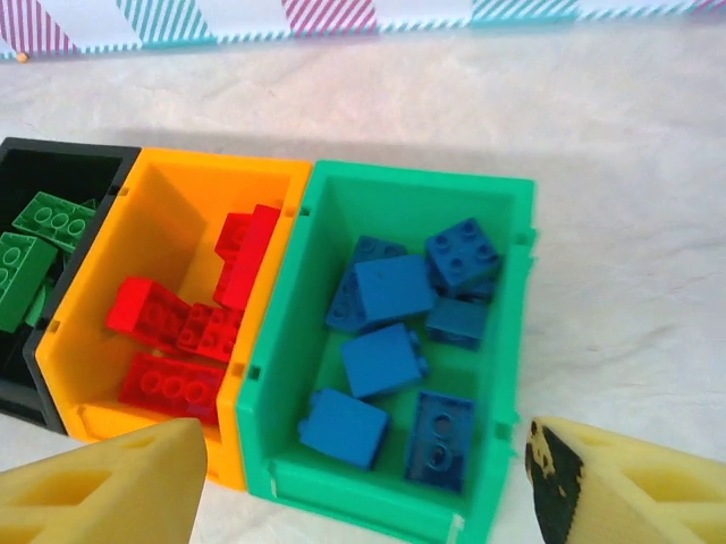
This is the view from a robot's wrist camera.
(1) Gripper-to-green bin at pixel (420,183) alignment offset, please. I need it in centimetres.
Solution: 3 cm to the right, 1 cm up.
(2) How far is the green bin at pixel (420,183) from where the picture was taken, in centimetres?
Solution: 23 cm.
